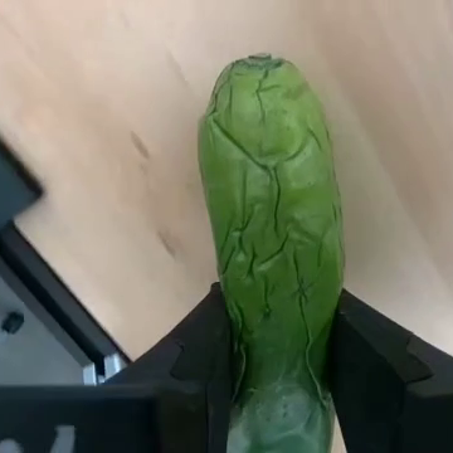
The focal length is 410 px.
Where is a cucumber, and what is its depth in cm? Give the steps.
Position in the image: (263, 137)
Opposite edges: (218, 261), (343, 248)
Apparent size = √((343 − 218)² + (261 − 248)²) = 126 px
Physical size ≈ 2.6 cm
Depth = focal length × physical size / apparent size = 410 × 2.6 / 126 = 8.5 cm
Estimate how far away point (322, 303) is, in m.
0.09
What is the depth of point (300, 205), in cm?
8.0
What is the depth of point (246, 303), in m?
0.09
